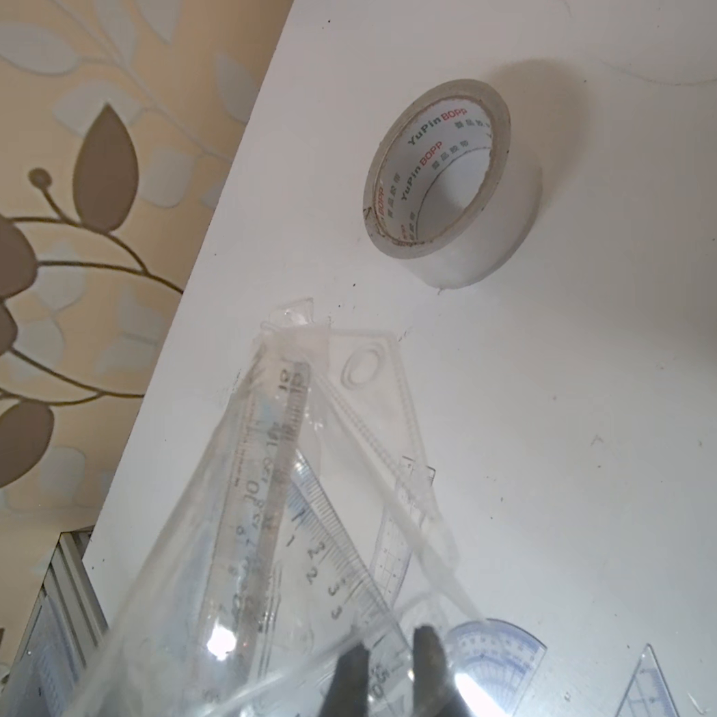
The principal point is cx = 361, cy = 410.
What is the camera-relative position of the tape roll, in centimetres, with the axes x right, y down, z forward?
(4.9, -13.3, 30.4)
